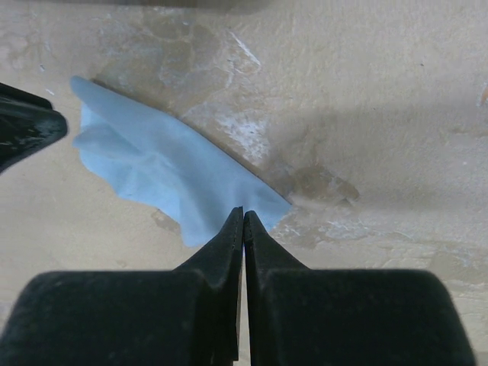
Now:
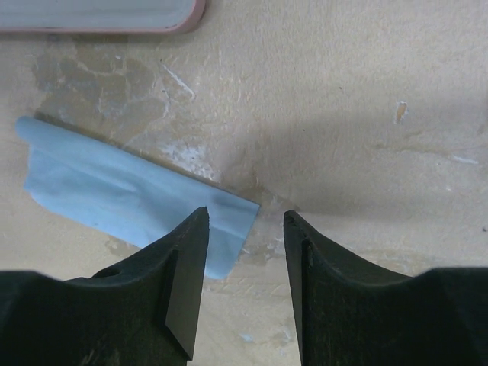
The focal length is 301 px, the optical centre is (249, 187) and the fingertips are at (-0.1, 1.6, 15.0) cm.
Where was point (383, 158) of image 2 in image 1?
[458, 144]
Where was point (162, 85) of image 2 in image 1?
[228, 54]
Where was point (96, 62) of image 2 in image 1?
[162, 27]
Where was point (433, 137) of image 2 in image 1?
out of view
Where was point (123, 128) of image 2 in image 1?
[182, 98]
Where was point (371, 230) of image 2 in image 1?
[433, 220]
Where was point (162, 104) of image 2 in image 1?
[226, 74]
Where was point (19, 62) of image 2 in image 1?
[84, 26]
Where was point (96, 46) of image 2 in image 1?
[163, 10]
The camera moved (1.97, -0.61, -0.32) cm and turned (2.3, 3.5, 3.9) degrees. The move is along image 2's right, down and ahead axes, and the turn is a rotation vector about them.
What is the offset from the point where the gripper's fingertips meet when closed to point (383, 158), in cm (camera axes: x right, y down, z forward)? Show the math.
In image 1: (458, 144)
Lens distortion: small
Corrected for the turn = (458, 144) rotated by (-2.3, -3.5, -3.9) degrees = (428, 145)
Disparity in x = 428 - 383 = 45 px
Pixels from centre = 428 - 249 = 179 px
Depth = (focal length * move right - pixels from centre * move ahead) / disparity = (301 * 1.97 - 179 * (-0.32)) / 45 = (592.97 - (-57.28)) / 45 = 650.25 / 45 = 14.4 cm
Right of the camera = (x - centre x) * depth / focal length = (383 - 249) * 14.4 / 301 = 6.4 cm
Down from the camera = (y - centre y) * depth / focal length = (158 - 187) * 14.4 / 301 = -1.4 cm
From the fingertips = (right, down, depth) - fingertips = (6.4, -1.4, 14.4) - (-0.1, 1.6, 15.0) = (6.5, -3.0, -0.6) cm
Would closing now pinch that exact spot? no
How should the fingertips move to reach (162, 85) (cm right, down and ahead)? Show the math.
In image 1: (228, 54)
Lens distortion: small
Corrected for the turn = (228, 54) rotated by (-2.3, -3.5, -3.9) degrees = (201, 70)
Disparity in x = 201 - 162 = 39 px
Pixels from centre = 201 - 249 = -48 px
Depth = (focal length * move right - pixels from centre * move ahead) / disparity = (301 * 1.97 - (-48) * (-0.32)) / 39 = (592.97 - 15.36) / 39 = 577.61 / 39 = 14.8 cm
Right of the camera = (x - centre x) * depth / focal length = (162 - 249) * 14.8 / 301 = -4.3 cm
Down from the camera = (y - centre y) * depth / focal length = (85 - 187) * 14.8 / 301 = -5.0 cm
From the fingertips = (right, down, depth) - fingertips = (-4.3, -5.0, 14.8) - (-0.1, 1.6, 15.0) = (-4.2, -6.6, -0.2) cm
Would closing now pinch that exact spot? no
